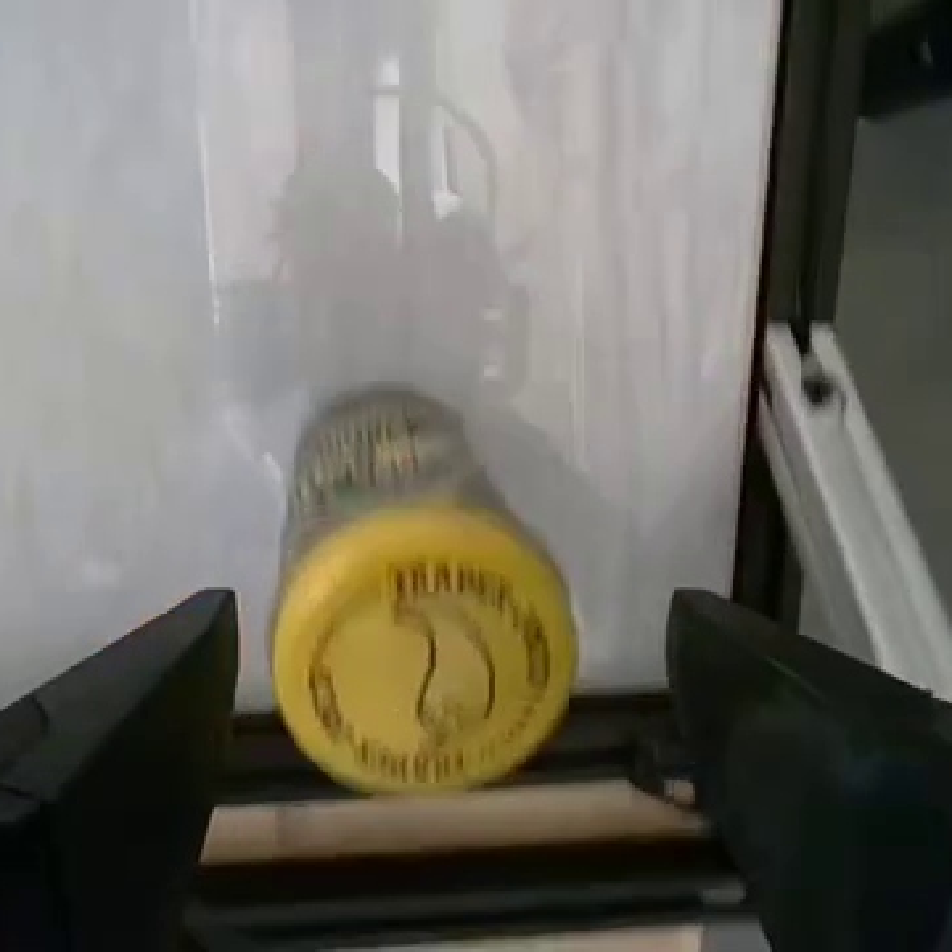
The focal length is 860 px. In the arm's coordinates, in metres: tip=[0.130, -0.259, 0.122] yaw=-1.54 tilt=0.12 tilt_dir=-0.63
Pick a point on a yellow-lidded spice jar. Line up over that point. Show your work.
Yellow-lidded spice jar: at (419, 635)
Spot straight below the gripper: (445, 582)
Gap right in the image ~ -0.004 m
Gap up in the image ~ -0.009 m
Image right, in the arm's axes = (cos(yaw), sin(yaw)) = (cos(-1.54), sin(-1.54)) = (0.031, -1.000)
Image up, in the arm's axes = (-sin(yaw), cos(yaw)) = (1.000, 0.031)
Move = gap right * image right + gap up * image up = -0.004 * (0.031, -1.000) + (-0.009) * (1.000, 0.031) = (-0.009, 0.004) m
Goal = tip + move = (0.130, -0.259) + (-0.009, 0.004) = (0.121, -0.255) m
Distance to move = sqrt((-0.009)**2 + 0.004**2) = 0.010 m
Lined up before moving (within 0.02 m)? 0.010 < 0.02, so yes
